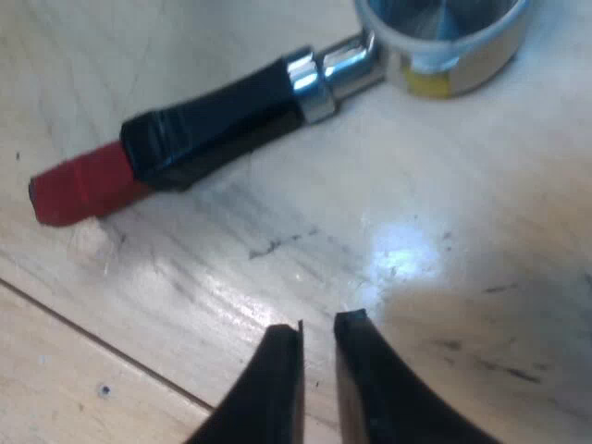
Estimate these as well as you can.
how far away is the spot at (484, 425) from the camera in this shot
Estimated at 21.1 cm.
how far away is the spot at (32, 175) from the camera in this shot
Estimated at 26.2 cm.
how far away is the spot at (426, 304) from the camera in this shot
Estimated at 21.7 cm.
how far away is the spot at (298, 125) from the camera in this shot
Estimated at 22.3 cm.
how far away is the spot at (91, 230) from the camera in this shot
Estimated at 25.4 cm.
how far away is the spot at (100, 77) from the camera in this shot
Estimated at 25.4 cm.
